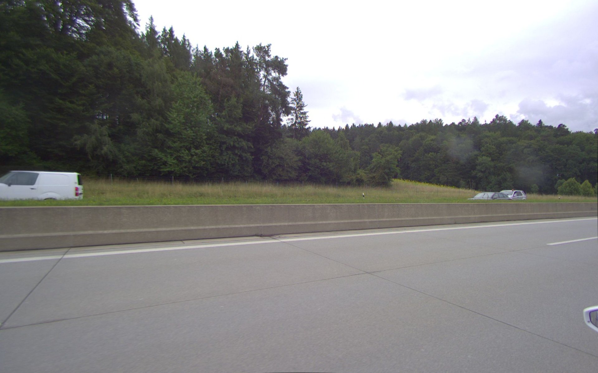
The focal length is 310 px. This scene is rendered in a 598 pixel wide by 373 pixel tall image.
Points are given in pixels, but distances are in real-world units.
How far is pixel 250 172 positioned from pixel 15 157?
26.1m

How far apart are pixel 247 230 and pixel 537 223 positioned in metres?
13.7

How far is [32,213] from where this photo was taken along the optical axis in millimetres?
7180

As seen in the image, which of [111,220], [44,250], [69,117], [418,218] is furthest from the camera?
[69,117]

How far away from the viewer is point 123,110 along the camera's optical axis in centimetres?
3533

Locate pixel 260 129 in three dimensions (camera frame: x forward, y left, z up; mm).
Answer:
(47967, 6350, 8965)

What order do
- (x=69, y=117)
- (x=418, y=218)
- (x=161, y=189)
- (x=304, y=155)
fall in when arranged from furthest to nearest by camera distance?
(x=304, y=155)
(x=69, y=117)
(x=161, y=189)
(x=418, y=218)

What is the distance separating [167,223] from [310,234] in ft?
13.9

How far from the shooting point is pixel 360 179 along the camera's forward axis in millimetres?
55026

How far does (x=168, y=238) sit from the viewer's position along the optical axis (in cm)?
858

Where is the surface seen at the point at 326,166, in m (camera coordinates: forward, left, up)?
(51.70, -4.30, 3.60)

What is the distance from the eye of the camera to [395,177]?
233 ft

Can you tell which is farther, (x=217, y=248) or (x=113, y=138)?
(x=113, y=138)

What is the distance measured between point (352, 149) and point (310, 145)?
7.92m

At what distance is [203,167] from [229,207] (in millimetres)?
31436

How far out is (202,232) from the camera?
9.05 metres

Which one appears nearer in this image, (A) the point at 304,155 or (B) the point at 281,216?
(B) the point at 281,216

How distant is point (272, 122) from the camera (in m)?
49.3

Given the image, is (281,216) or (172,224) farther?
(281,216)

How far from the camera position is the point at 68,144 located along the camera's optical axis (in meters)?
32.0

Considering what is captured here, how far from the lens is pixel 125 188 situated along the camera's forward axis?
49.4 ft

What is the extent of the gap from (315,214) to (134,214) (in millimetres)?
5760

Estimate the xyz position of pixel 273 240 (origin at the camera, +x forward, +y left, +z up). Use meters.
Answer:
(8.58, 0.77, -1.38)
